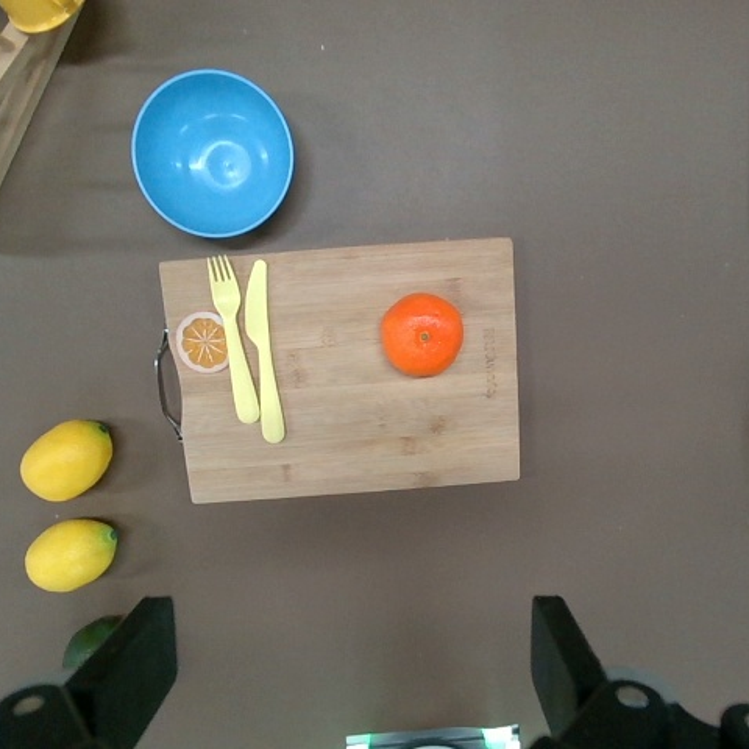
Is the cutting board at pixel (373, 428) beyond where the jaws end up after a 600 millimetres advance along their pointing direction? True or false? False
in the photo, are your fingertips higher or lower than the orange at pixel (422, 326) Lower
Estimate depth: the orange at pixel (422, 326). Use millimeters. 521 millimetres
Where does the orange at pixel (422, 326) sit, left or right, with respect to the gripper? Right
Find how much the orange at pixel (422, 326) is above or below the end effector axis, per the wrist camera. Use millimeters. Up by 77 millimetres
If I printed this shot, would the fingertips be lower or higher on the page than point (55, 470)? Lower
